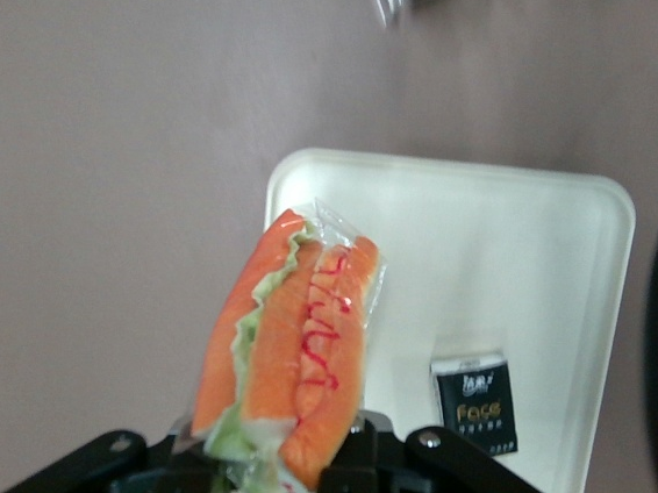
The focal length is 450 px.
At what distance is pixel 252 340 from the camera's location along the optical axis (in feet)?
0.378

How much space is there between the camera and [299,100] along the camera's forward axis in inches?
12.56

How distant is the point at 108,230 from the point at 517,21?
334 millimetres

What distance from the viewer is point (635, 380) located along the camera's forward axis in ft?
1.170

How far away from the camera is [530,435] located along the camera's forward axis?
36.0 centimetres

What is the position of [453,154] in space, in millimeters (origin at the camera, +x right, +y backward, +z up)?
(91, -326, 67)

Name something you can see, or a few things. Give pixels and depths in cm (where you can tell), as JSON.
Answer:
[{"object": "clear-wrapped sandwich", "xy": [292, 356]}, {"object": "small black packet", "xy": [474, 405], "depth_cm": 32.4}]

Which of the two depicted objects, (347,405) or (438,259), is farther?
(438,259)

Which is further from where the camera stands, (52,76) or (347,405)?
(52,76)

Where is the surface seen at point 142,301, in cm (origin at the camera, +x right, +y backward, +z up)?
(-14.3, -34.2, -4.2)

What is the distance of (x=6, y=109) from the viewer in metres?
0.317

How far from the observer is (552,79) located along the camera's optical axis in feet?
1.046

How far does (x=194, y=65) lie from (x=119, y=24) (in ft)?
0.198

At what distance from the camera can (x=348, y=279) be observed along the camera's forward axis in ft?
0.429

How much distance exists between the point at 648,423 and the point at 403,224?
257mm

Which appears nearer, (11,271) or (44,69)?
(44,69)

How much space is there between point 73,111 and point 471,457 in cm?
34.1

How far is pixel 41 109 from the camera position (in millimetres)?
317
